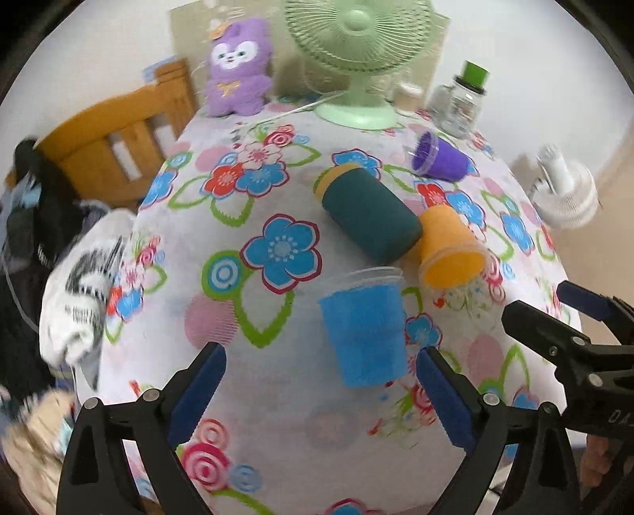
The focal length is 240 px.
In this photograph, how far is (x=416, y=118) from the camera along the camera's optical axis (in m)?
0.44

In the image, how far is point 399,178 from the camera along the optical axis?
1.054 feet

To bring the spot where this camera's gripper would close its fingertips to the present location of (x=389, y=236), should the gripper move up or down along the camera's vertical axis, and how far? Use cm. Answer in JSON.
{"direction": "up", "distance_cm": 7.1}

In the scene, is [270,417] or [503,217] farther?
[503,217]

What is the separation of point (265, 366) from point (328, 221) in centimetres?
17.3

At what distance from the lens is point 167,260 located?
0.795ft

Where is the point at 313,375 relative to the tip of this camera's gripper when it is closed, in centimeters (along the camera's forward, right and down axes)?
(7.0, -0.5, 5.2)

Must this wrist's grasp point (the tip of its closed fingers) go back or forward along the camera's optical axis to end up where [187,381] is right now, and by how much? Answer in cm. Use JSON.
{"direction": "back", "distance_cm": 5.4}

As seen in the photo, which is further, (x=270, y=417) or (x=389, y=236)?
(x=389, y=236)

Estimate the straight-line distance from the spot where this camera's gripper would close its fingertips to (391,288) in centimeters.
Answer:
6.7

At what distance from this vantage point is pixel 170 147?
0.51 metres

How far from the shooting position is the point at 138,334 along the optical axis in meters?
0.20

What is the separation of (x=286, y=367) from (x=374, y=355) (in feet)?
0.27

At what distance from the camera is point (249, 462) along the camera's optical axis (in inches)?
6.27

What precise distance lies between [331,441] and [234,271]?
18.9 centimetres

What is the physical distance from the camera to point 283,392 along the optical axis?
192 millimetres

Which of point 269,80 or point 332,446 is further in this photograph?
point 269,80

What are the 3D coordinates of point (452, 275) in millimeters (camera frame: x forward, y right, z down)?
(223, 137, 0)

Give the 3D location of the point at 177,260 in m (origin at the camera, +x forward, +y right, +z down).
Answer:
(0.244, -0.161, -0.018)

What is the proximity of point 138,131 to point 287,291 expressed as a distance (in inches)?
23.79

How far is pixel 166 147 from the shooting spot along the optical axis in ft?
1.67

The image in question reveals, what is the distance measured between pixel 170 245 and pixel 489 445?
0.32m

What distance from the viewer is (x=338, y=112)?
1.252 ft

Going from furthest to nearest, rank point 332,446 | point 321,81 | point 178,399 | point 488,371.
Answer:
point 321,81
point 488,371
point 332,446
point 178,399

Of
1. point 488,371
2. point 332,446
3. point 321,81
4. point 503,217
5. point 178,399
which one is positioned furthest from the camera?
point 321,81

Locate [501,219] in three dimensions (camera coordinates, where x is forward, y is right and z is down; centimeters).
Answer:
(30.9, 29.9, -9.3)

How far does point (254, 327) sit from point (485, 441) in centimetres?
20.3
